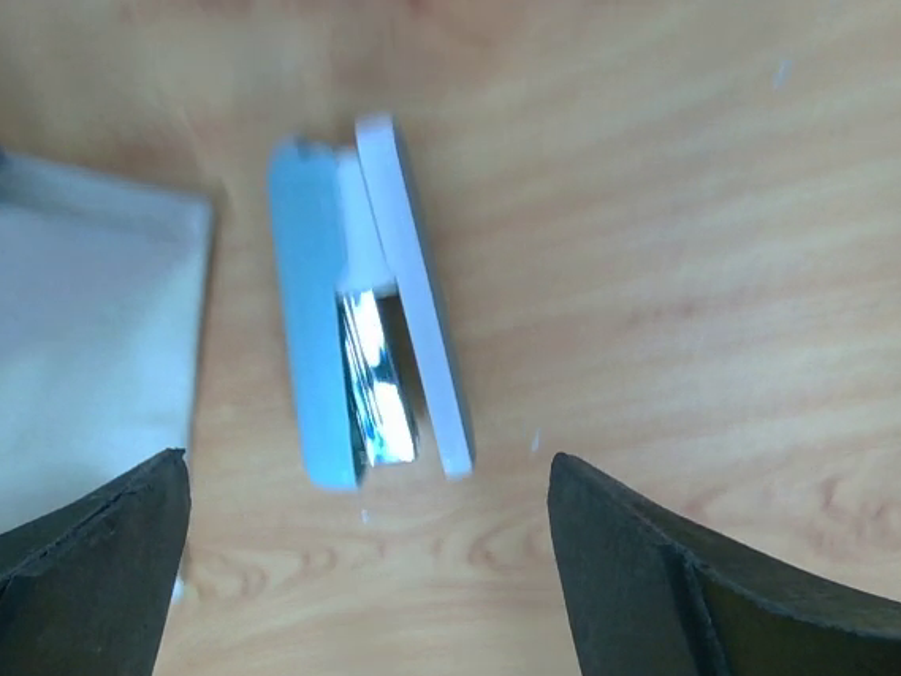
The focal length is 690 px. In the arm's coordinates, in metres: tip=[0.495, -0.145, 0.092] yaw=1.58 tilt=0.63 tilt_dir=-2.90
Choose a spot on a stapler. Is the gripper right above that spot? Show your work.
Stapler: pixel (369, 312)
Spot straight below the gripper: (397, 391)
Offset right in the image ≈ -0.009 m
Offset up in the image ≈ 0.023 m
Image right, in the arm's axes = (cos(yaw), sin(yaw)) = (cos(1.58), sin(1.58)) = (-0.009, 1.000)
Image up, in the arm's axes = (-sin(yaw), cos(yaw)) = (-1.000, -0.009)
Move = offset right * image right + offset up * image up = -0.009 * (-0.009, 1.000) + 0.023 * (-1.000, -0.009) = (-0.023, -0.009) m
Target = tip + move = (0.495, -0.145) + (-0.023, -0.009) = (0.472, -0.154) m
Length of the move = sqrt((-0.023)^2 + (-0.009)^2) = 0.025 m
Lined up (within 0.02 m)? 0.025 >= 0.02, so no
